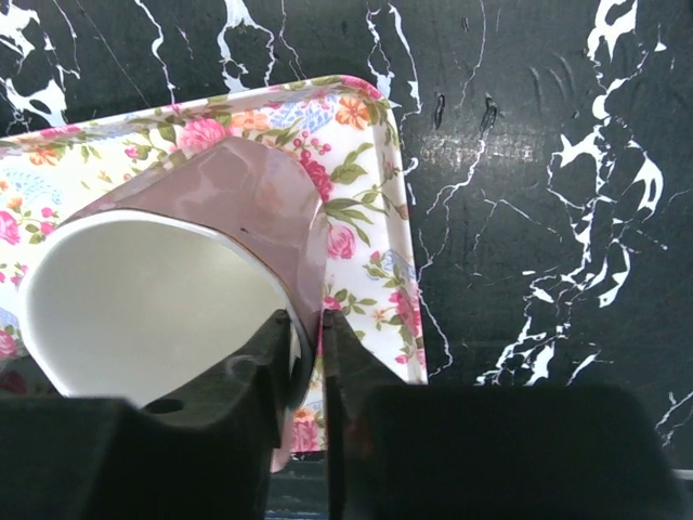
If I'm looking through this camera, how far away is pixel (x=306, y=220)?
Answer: 16.7 cm
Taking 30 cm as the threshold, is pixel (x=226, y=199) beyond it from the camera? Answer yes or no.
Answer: No
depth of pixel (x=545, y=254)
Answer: 23.6 cm
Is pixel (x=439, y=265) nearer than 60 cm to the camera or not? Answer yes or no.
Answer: Yes
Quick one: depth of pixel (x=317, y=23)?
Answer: 19.1 cm
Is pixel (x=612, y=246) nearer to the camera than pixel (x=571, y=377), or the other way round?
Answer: Pixel (x=612, y=246)
